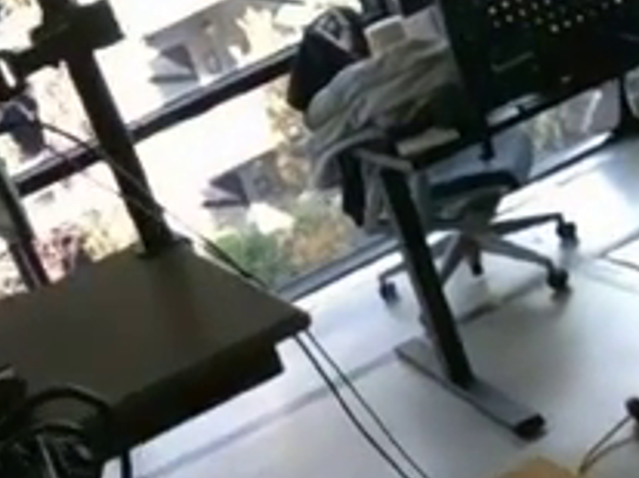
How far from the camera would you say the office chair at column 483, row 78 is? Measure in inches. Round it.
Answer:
~92 in
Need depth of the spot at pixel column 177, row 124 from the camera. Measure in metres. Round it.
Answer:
~3.69 m
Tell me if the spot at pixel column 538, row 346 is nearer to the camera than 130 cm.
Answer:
No
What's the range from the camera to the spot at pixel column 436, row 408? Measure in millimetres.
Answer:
~2862 mm
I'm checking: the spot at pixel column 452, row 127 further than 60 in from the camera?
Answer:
Yes
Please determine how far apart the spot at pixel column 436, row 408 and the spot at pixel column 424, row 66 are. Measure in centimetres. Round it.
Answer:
~95 cm
